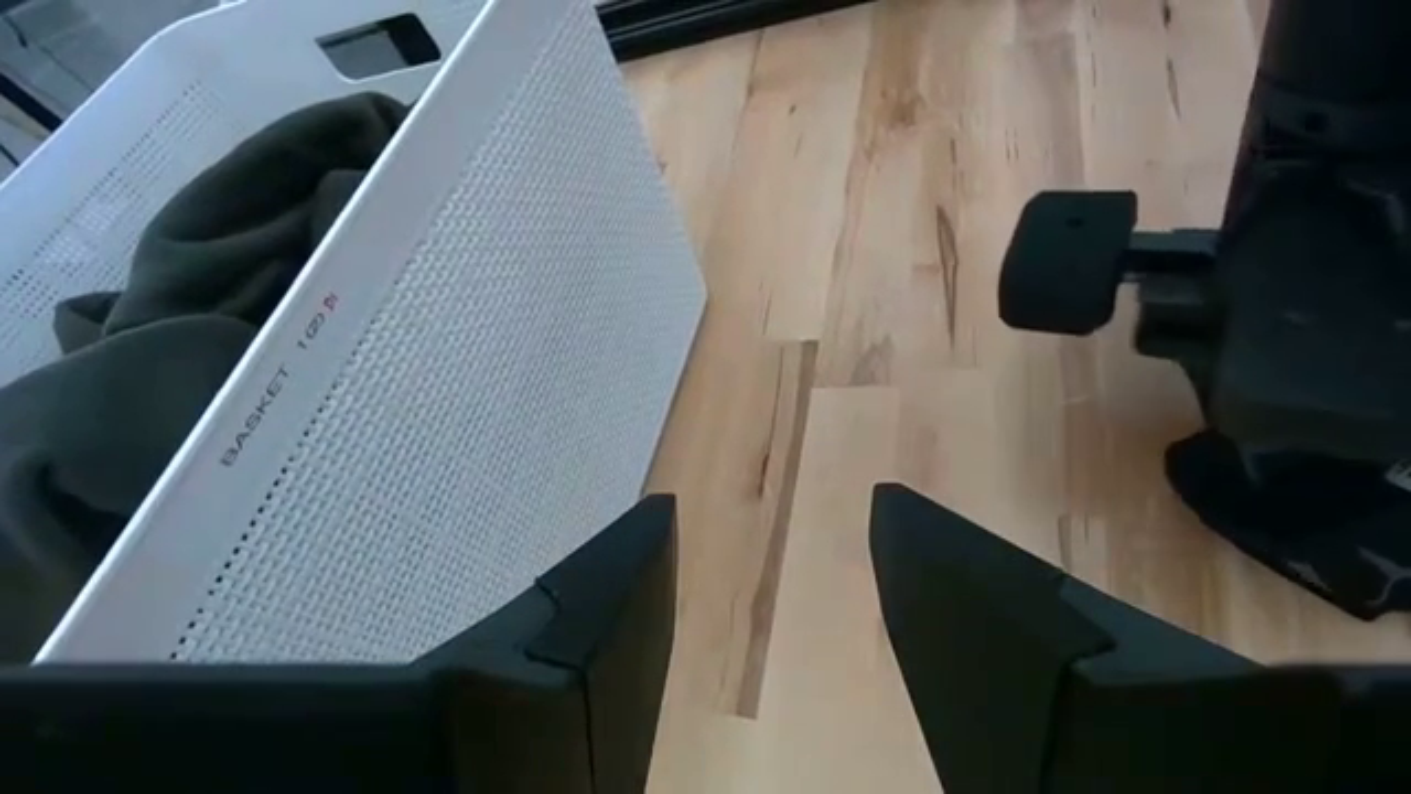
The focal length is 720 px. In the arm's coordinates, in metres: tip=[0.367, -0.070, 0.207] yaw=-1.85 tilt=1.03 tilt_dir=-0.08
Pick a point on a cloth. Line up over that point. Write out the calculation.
Cloth: pixel (228, 241)
Where the gripper would land: (913, 773)
Gap right in the image ≈ -0.203 m
Gap up in the image ≈ 0.156 m
Image right, in the arm's axes = (cos(yaw), sin(yaw)) = (cos(-1.85), sin(-1.85)) = (-0.276, -0.961)
Image up, in the arm's axes = (-sin(yaw), cos(yaw)) = (0.961, -0.276)
Move = gap right * image right + gap up * image up = -0.203 * (-0.276, -0.961) + 0.156 * (0.961, -0.276) = (0.206, 0.152) m
Target = tip + move = (0.367, -0.070) + (0.206, 0.152) = (0.573, 0.082) m
Length of the move = sqrt(0.206^2 + 0.152^2) = 0.256 m
Lined up to begin with (within 0.02 m)? 0.256 >= 0.02, so no
